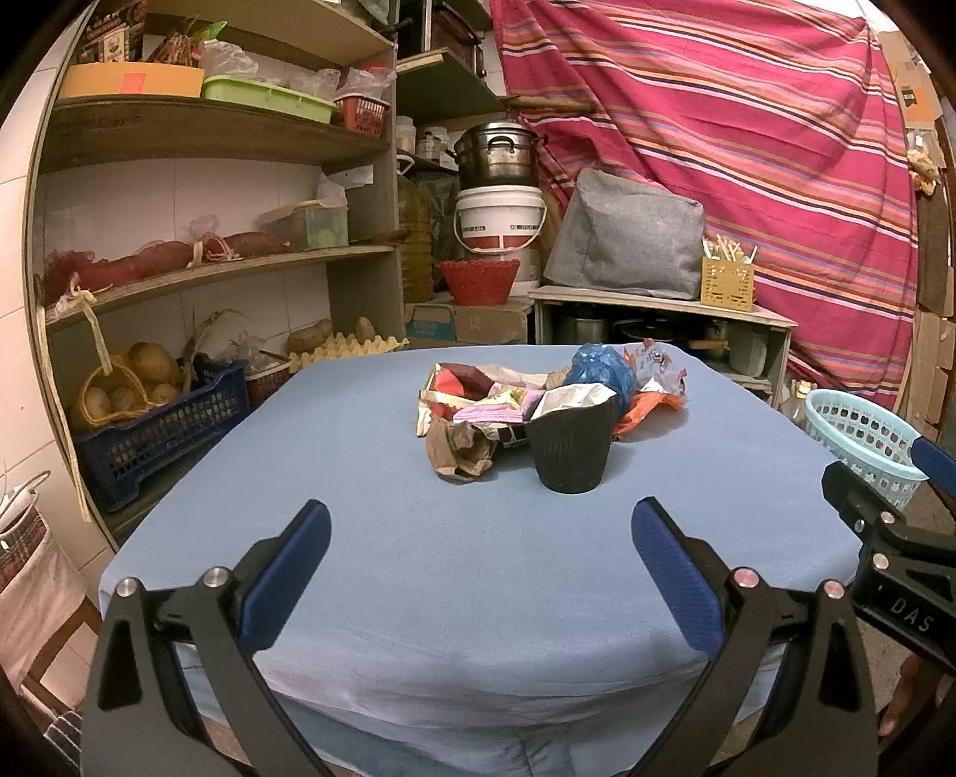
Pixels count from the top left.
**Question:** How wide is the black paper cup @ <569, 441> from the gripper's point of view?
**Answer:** ~6.4cm

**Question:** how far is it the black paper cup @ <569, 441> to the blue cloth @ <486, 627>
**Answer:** ~14.4cm

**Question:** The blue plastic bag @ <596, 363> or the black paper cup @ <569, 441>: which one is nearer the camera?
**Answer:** the black paper cup

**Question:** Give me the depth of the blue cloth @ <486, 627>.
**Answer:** ~17.5cm

